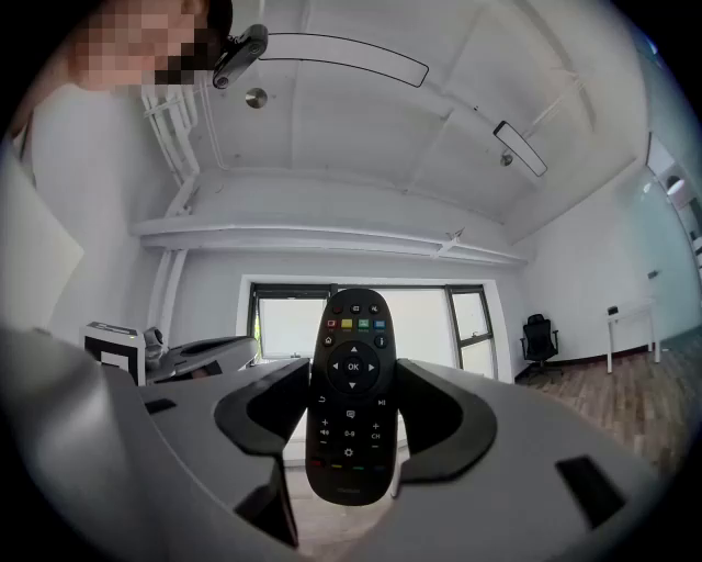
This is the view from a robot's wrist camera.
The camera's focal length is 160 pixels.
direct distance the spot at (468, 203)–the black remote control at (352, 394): 3.59 meters.
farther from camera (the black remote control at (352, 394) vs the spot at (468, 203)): The spot at (468, 203).
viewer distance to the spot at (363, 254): 1.75 meters.
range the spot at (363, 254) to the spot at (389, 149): 1.39 meters.
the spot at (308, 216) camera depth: 1.19 meters.
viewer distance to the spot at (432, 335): 2.04 meters.
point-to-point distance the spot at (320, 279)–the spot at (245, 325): 0.90 meters.
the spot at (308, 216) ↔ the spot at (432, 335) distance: 2.05 meters.
